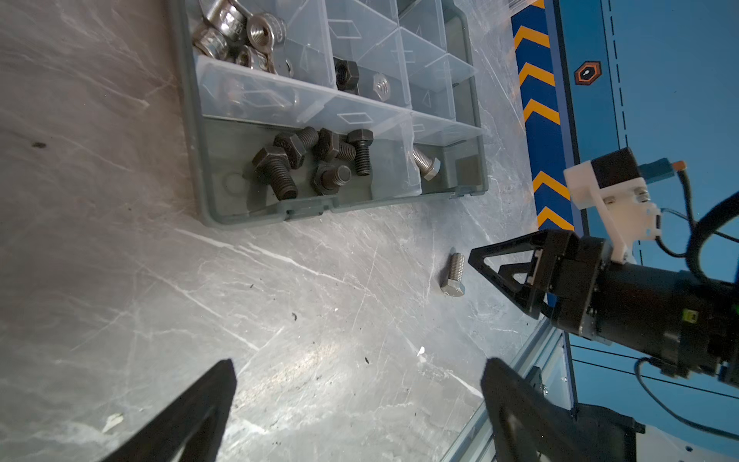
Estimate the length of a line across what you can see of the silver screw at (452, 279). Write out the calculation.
True span ≈ 4.9 cm
Opposite edges: (452, 255), (452, 296)
Apparent span = 296 - 255 = 41 px
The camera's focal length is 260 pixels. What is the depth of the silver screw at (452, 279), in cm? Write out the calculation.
Depth = focal length · true span / apparent span = 260 · 4.9 / 41 = 31.1 cm
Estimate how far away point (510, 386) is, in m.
0.079
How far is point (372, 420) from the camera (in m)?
0.232
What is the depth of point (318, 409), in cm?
19.8
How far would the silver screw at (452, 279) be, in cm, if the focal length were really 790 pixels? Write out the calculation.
Depth = focal length · true span / apparent span = 790 · 4.9 / 41 = 94.4 cm
